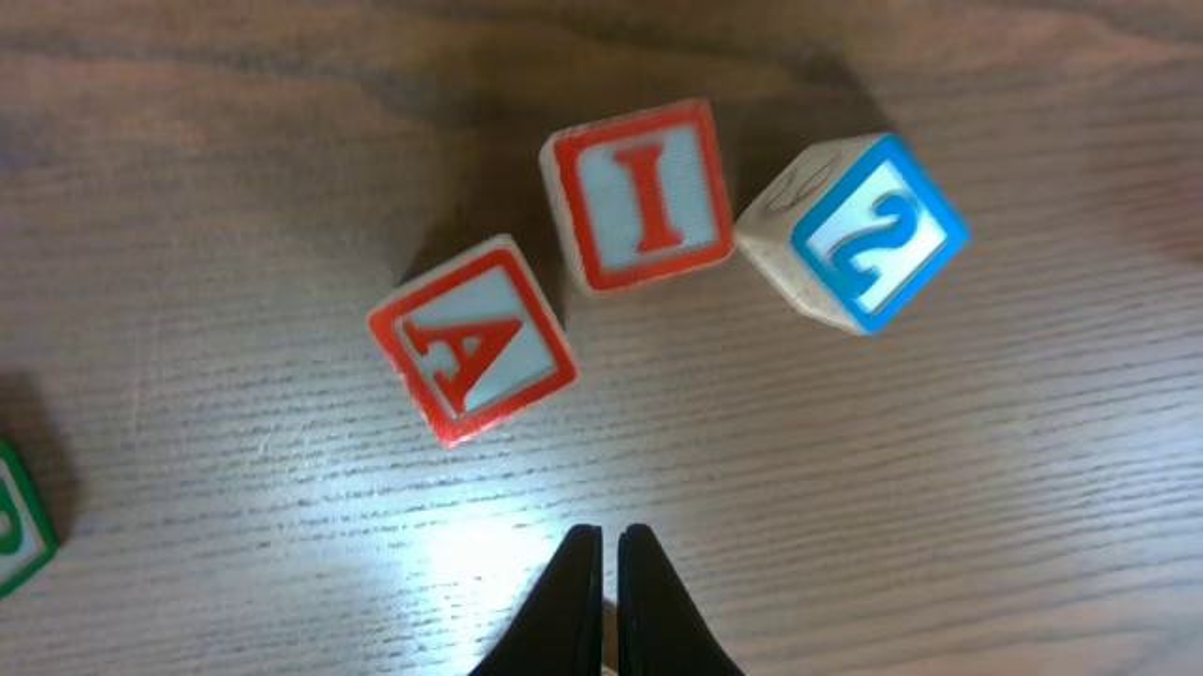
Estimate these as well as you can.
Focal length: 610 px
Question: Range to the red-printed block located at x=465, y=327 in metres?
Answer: 0.111

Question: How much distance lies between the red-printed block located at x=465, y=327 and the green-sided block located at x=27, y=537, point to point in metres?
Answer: 0.109

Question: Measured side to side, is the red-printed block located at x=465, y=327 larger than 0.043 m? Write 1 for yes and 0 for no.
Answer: 0

